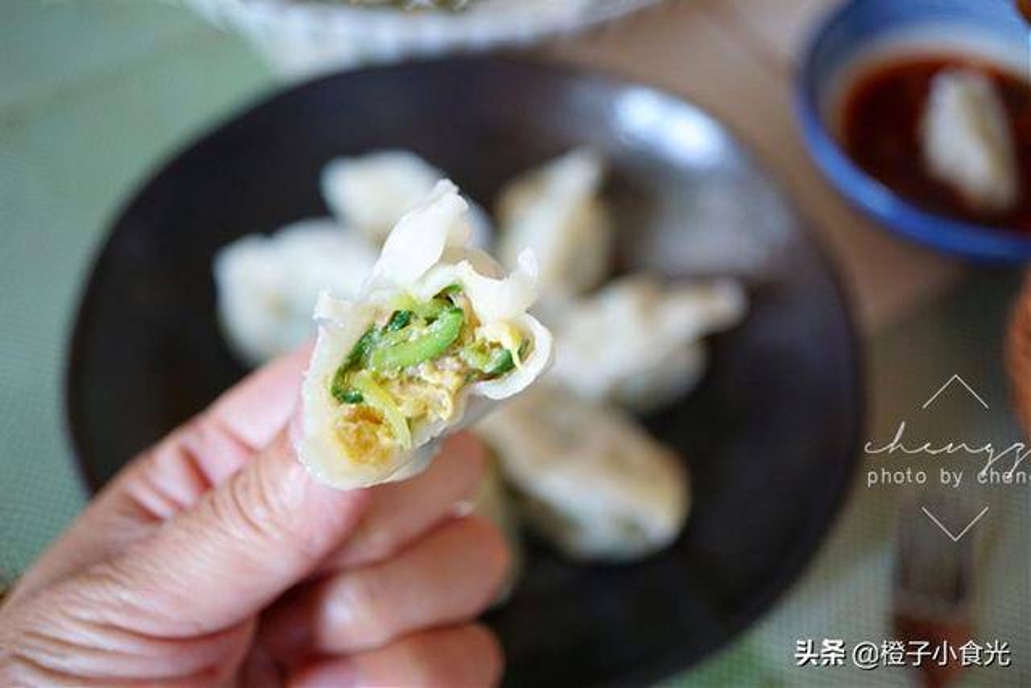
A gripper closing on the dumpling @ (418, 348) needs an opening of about 4.4 centimeters.
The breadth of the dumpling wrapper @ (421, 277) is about 3.2 centimeters.
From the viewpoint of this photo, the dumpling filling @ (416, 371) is 25.3 centimeters away.
